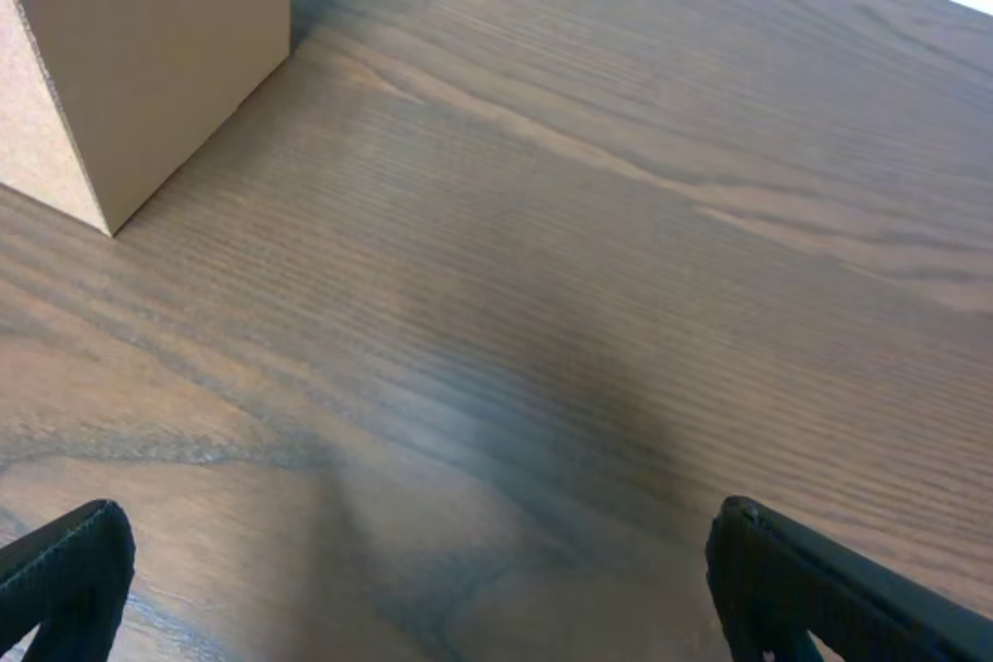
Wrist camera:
Input: Measured only along the gripper's pointing direction, how far away from the fingertips is the cardboard box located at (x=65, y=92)?
Output: about 11.3 centimeters
Input: In which lateral direction, left or right, does the cardboard box sit relative to the gripper?
Output: left
